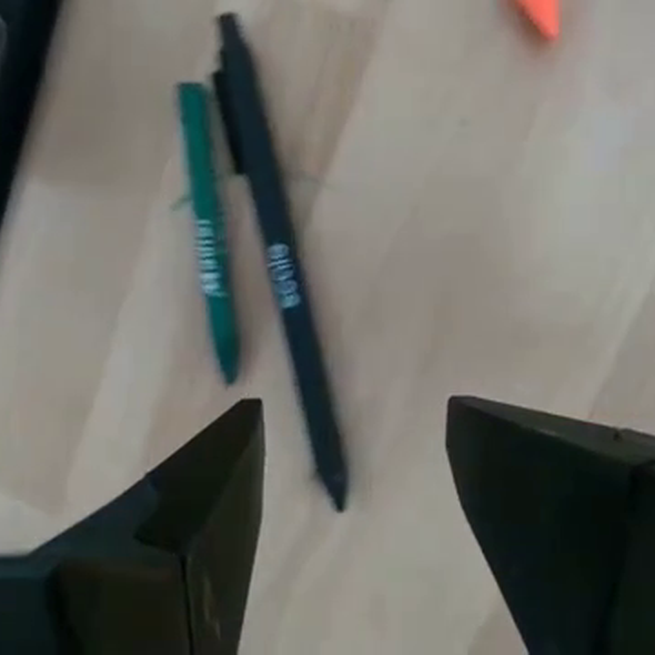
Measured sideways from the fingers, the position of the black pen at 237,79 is 3 centimetres left.
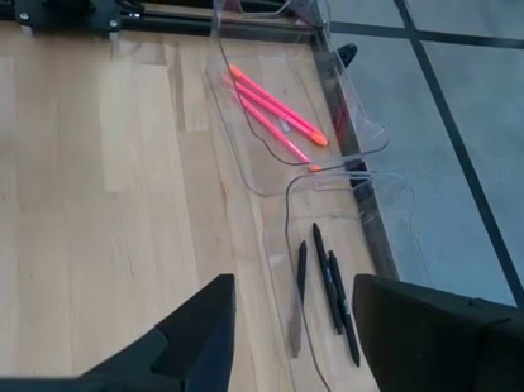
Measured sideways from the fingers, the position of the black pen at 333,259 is 9 centimetres right.
